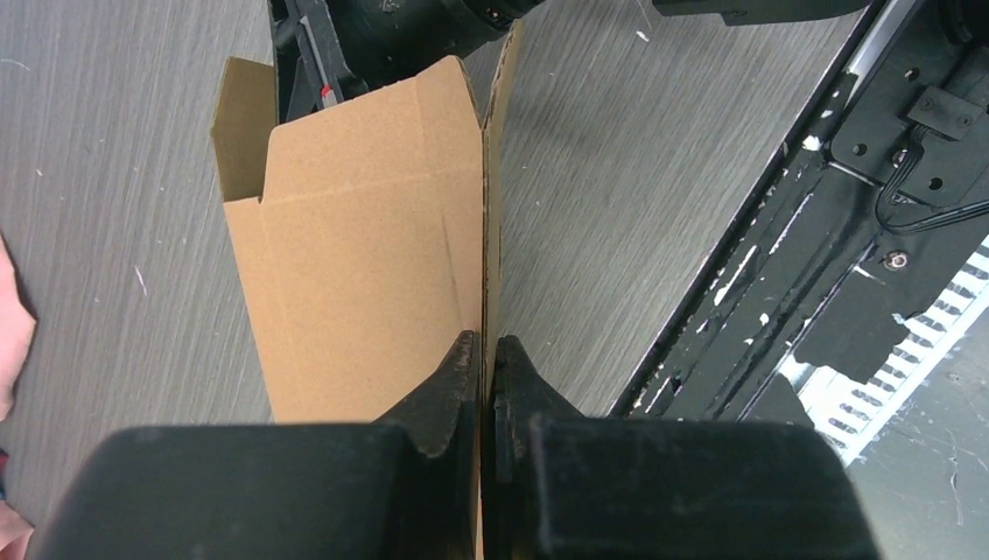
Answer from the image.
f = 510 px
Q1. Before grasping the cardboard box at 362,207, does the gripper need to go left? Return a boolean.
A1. True

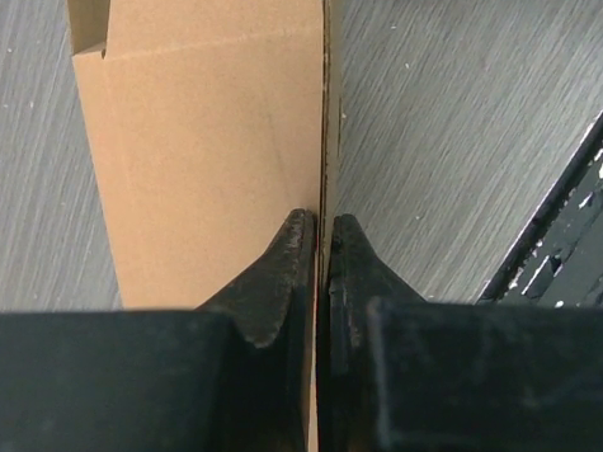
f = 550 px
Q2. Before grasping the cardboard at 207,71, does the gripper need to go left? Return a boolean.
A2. True

